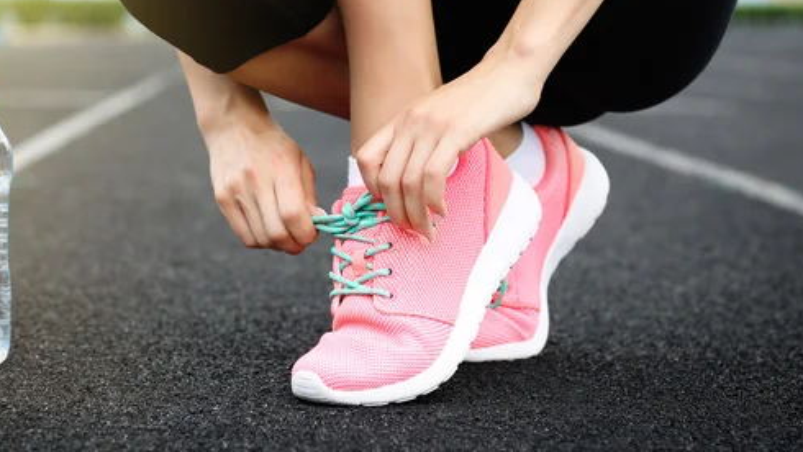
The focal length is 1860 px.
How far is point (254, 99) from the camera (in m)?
1.327
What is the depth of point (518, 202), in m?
1.230
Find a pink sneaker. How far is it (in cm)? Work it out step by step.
Position in the image: (415, 287)
Edge pixels: (320, 398), (510, 172)
Apparent span = √((510 − 320)² + (398 − 172)²) = 295 px
Real span ≈ 18.9 cm
Distance = focal length × real span ÷ apparent span = 1860 × 18.9 ÷ 295 = 119.2 cm
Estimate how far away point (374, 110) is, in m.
1.188
